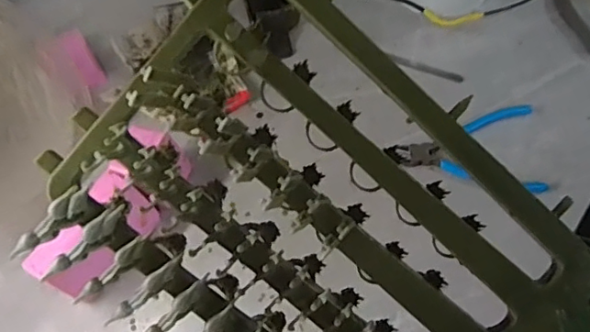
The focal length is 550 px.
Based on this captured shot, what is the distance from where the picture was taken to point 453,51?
61.3cm

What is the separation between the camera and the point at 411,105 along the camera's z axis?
304 mm

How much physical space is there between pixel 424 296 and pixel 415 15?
0.43m

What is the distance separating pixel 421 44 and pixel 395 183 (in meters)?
0.37

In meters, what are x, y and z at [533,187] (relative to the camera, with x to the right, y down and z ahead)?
(0.229, 0.020, 0.498)

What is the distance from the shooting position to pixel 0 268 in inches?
23.00

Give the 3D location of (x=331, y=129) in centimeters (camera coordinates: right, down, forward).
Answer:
(2.2, -2.0, 30.6)

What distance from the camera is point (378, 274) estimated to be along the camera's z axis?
309 mm

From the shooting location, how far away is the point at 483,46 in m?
0.61

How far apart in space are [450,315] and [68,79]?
460mm

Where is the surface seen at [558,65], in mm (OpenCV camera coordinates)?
(291, -111, 579)

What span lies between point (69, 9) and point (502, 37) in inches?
21.33

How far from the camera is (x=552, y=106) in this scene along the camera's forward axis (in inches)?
21.68

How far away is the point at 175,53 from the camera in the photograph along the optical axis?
30.2 centimetres

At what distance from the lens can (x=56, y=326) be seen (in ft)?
1.77

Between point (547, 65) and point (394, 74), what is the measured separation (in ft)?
1.19

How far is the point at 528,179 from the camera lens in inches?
19.99
